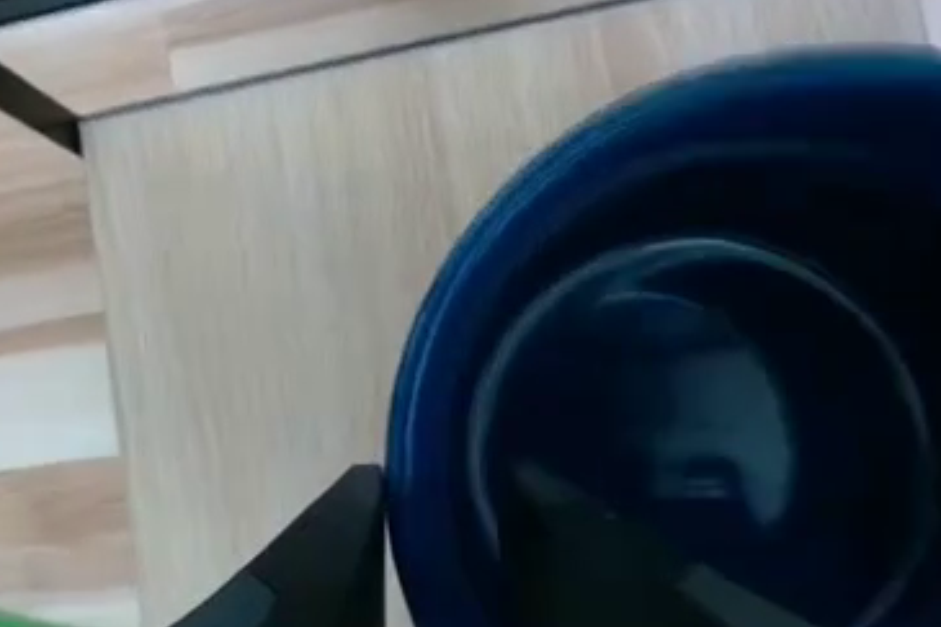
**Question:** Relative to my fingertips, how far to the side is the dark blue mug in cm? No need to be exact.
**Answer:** Right by 7 cm.

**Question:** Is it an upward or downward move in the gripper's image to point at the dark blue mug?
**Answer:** Up.

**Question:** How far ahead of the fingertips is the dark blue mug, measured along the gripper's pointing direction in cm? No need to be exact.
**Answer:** 3 cm.

